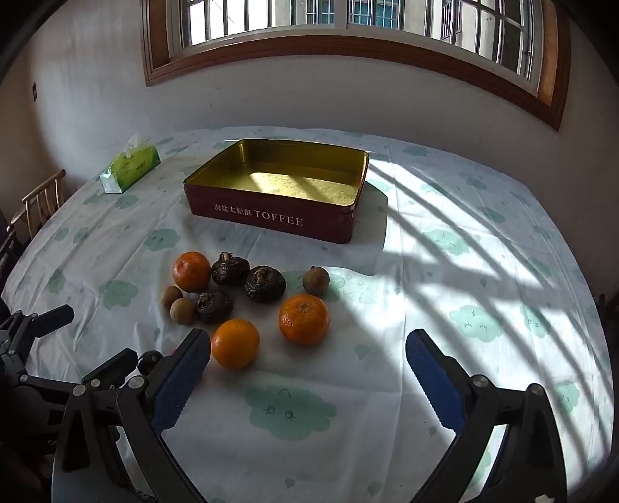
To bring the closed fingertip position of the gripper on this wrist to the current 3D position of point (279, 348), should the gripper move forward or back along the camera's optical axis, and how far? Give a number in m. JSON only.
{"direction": "forward", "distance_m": 0.059}

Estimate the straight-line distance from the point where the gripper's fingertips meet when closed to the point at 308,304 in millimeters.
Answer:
55

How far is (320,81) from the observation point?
55.3 centimetres

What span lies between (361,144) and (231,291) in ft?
1.483

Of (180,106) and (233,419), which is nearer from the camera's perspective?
(233,419)

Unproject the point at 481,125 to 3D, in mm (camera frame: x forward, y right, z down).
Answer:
(490, 525, -417)

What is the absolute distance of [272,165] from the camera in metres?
0.403

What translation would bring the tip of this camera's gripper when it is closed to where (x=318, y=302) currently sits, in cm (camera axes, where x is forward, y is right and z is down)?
(5.9, 0.7, -0.5)

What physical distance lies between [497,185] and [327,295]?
52.9 centimetres

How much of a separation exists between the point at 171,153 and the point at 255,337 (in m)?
0.579

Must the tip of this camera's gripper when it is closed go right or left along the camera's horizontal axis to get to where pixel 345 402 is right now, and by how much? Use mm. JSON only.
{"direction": "right", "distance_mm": 27}

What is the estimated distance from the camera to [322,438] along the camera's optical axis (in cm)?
13.9

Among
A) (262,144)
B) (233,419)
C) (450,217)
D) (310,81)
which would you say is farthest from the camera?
(310,81)

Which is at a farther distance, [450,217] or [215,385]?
[450,217]

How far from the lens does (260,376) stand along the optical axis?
17.2 centimetres

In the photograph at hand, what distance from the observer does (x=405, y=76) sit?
0.474 m

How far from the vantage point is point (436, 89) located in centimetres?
46.9

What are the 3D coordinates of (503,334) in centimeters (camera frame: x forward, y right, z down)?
(18.4, 21.2, 7.8)

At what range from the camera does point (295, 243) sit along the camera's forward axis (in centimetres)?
27.2

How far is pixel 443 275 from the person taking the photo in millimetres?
240

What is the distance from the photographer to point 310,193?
0.342m

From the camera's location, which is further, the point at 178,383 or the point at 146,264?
the point at 146,264

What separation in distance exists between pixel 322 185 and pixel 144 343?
1.064 ft

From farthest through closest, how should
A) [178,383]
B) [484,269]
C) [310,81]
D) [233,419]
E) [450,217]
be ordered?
[310,81] > [450,217] > [484,269] > [233,419] > [178,383]

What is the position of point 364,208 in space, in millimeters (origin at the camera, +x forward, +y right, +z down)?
(321, 79, -75)

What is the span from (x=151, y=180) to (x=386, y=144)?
0.542 m

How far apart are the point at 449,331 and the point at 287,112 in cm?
73.7
